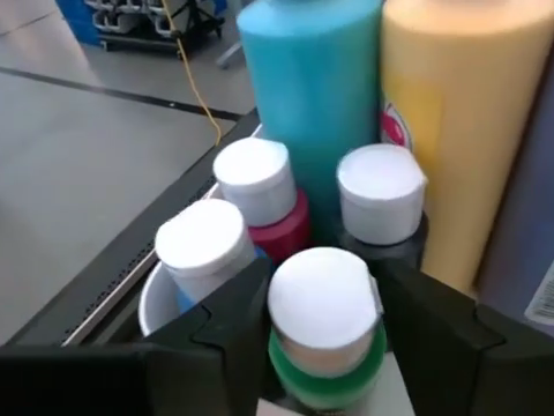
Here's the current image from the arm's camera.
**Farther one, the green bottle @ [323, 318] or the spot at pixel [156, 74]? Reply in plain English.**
My answer is the spot at pixel [156, 74].

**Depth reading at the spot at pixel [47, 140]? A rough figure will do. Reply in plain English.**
Maybe 2106 millimetres.

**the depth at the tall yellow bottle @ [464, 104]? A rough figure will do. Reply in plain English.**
Depth: 106 millimetres.

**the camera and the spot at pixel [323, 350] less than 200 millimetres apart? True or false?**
true

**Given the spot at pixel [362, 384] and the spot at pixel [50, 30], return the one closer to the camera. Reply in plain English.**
The spot at pixel [362, 384], it seems.

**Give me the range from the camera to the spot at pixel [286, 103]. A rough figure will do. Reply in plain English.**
Maybe 126 millimetres.

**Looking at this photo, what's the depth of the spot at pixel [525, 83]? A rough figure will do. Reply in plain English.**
Roughly 101 millimetres.

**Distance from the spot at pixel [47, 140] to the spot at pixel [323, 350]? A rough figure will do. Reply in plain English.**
Approximately 2421 millimetres.

